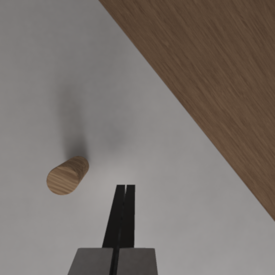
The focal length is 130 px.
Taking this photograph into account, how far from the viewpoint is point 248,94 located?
1154mm

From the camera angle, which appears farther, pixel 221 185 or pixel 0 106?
pixel 221 185

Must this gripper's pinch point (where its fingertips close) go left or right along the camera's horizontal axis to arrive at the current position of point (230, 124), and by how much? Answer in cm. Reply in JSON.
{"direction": "right", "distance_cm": 80.7}

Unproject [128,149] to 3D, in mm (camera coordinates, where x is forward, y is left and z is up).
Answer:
(236, 16, -21)

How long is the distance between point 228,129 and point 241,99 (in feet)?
0.939

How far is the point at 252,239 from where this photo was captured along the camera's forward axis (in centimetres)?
28.9

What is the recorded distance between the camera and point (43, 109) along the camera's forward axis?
0.211 m

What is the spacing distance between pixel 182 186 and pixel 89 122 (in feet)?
0.686

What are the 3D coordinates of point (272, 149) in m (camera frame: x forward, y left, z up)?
(1.218, -1.238, -0.110)

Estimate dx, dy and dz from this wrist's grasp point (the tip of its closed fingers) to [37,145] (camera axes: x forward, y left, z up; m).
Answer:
(0.075, 0.147, 0.045)

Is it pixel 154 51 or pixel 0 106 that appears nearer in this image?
pixel 0 106

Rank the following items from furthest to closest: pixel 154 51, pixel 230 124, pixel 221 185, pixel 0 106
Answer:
pixel 230 124
pixel 154 51
pixel 221 185
pixel 0 106

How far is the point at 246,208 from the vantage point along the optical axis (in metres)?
0.284

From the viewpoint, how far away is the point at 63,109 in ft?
0.708

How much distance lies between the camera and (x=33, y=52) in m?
0.206

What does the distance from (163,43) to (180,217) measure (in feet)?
3.794

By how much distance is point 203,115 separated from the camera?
3.569 ft

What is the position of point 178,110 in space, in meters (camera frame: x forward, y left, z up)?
(0.249, -0.077, 0.050)

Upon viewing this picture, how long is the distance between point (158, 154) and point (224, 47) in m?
1.335

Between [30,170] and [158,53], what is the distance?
110.1 cm

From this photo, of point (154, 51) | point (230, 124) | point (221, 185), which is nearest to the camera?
point (221, 185)

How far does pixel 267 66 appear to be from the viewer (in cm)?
117.6

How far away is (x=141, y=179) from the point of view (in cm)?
24.2

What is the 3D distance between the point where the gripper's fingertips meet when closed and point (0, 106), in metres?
0.231

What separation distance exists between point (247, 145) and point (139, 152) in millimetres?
1345

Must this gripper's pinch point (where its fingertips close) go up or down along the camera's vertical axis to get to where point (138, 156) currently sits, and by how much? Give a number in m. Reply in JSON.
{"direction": "up", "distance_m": 0.023}

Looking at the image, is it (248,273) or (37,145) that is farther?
(248,273)
